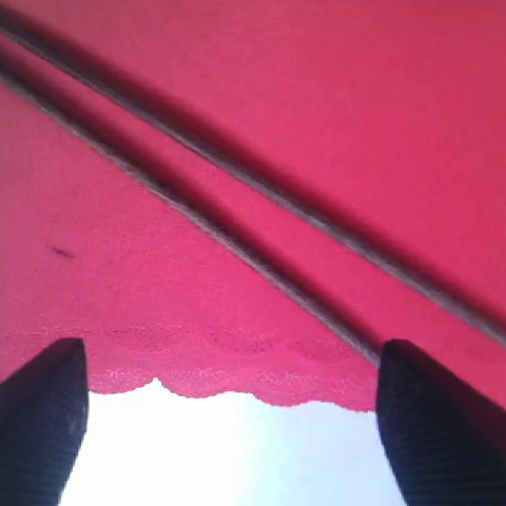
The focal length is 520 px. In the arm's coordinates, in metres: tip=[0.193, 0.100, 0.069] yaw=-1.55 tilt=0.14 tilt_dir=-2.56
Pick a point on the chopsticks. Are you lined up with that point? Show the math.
Chopsticks: at (213, 157)
Spot straight below the gripper: (217, 227)
Error right in the picture ~ -0.002 m
Error up in the picture ~ 0.026 m
Picture right, in the arm's axes = (cos(yaw), sin(yaw)) = (cos(-1.55), sin(-1.55)) = (0.021, -1.000)
Picture up, in the arm's axes = (-sin(yaw), cos(yaw)) = (1.000, 0.021)
Move = error right * picture right + error up * picture up = -0.002 * (0.021, -1.000) + 0.026 * (1.000, 0.021) = (0.026, 0.003) m
Goal = tip + move = (0.193, 0.100) + (0.026, 0.003) = (0.219, 0.103) m
Length of the move = sqrt(0.026**2 + 0.003**2) = 0.026 m
Lined up (within 0.02 m)? 0.026 >= 0.02, so no
